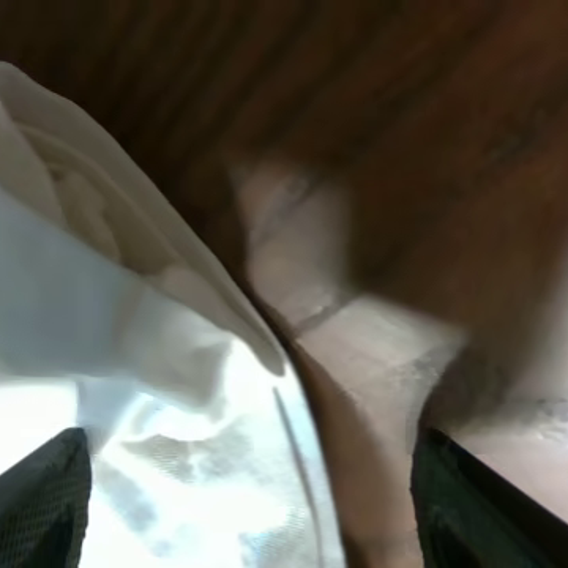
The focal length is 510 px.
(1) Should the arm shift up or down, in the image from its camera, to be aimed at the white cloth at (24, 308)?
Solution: up
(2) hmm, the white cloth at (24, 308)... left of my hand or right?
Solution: left
